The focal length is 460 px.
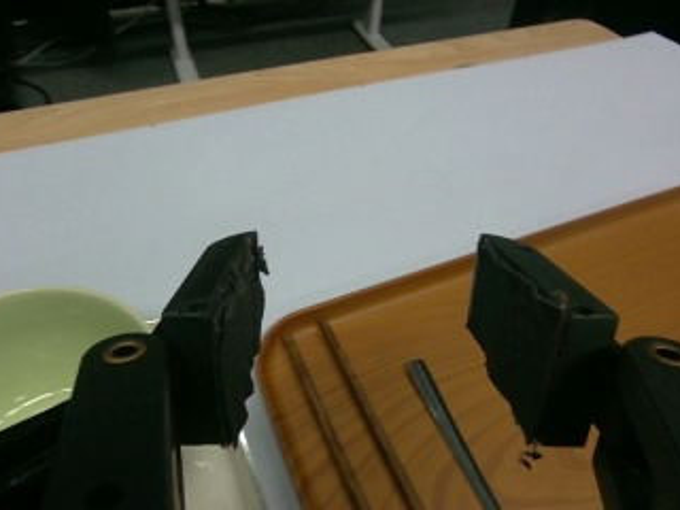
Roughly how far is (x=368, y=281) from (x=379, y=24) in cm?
194.3

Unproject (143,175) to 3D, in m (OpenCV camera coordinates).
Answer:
(-0.151, -0.061, 0.348)

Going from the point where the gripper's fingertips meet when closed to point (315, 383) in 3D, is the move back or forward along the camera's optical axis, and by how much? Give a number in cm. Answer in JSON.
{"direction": "forward", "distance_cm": 13.4}

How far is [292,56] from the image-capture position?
1745 millimetres

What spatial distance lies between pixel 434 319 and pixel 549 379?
0.664ft

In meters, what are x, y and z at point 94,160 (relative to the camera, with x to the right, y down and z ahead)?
(-0.194, -0.075, 0.356)

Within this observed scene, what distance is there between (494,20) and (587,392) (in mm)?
2366

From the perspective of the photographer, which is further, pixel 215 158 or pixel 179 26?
pixel 179 26

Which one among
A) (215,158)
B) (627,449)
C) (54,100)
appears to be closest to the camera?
(627,449)

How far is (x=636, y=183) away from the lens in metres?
0.382

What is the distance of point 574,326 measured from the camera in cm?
7.3

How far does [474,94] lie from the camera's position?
46.0 cm

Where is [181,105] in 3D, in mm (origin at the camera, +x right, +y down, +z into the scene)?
(-155, -147, 445)

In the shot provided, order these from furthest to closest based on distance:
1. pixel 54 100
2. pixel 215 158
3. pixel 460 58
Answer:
pixel 54 100
pixel 460 58
pixel 215 158

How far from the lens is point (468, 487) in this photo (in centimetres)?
21.7

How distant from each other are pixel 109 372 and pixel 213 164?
0.318 metres

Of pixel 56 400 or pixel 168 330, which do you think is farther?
pixel 56 400

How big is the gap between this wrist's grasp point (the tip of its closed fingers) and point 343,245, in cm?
20.4

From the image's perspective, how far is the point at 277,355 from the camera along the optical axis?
0.828ft

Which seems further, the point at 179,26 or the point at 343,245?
the point at 179,26

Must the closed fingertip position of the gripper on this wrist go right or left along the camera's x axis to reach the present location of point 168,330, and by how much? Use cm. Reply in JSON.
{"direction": "left", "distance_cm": 3.3}

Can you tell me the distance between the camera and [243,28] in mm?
1873

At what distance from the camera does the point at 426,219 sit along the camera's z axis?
1.107ft

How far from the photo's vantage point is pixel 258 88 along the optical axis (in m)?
0.474

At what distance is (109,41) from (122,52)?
19.6 centimetres

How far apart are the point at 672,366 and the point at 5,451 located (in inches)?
3.68

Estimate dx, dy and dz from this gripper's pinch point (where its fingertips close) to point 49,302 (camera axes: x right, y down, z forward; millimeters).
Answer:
(-134, 19, 86)
